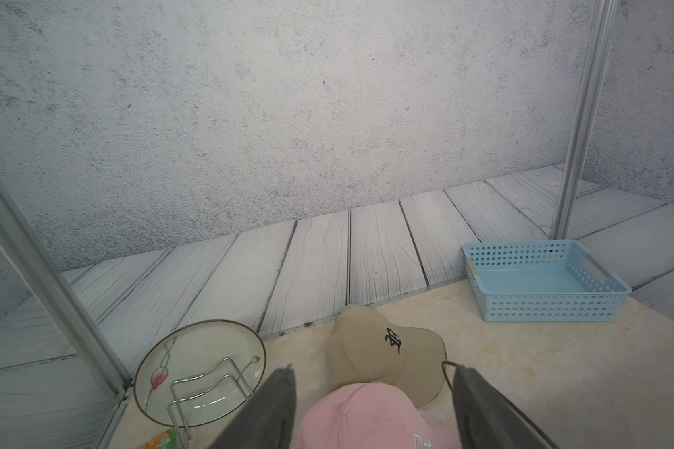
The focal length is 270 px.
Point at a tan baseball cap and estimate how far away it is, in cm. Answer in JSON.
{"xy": [373, 350], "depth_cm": 47.0}
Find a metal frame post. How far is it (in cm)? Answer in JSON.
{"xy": [604, 18], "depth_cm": 59.6}
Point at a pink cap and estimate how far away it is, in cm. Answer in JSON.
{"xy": [368, 416], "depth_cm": 34.9}
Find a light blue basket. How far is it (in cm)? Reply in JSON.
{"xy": [535, 280], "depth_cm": 68.4}
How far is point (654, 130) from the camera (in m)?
0.600
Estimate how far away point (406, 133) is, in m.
0.624
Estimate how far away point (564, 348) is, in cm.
52.9
